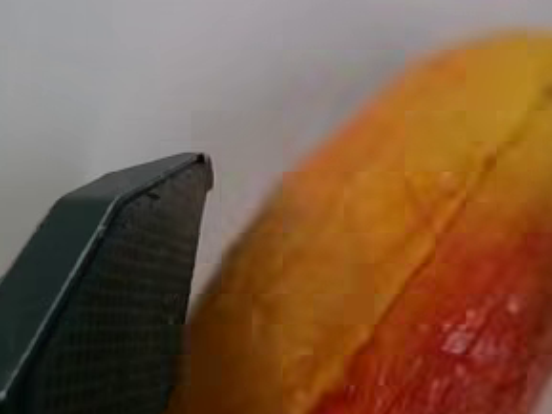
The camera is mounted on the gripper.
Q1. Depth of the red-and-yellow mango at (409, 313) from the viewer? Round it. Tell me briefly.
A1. That's 8 centimetres.

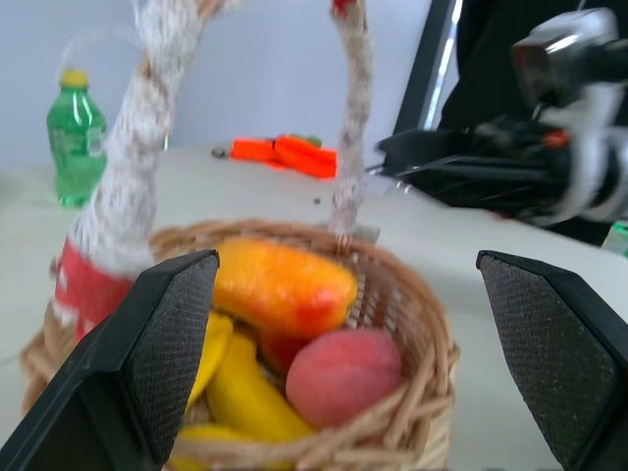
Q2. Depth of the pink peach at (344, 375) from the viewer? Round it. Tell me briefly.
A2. That's 20 centimetres.

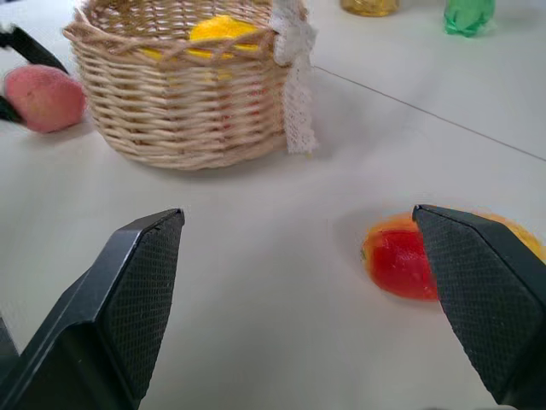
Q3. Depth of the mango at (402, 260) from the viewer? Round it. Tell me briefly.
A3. That's 18 centimetres.

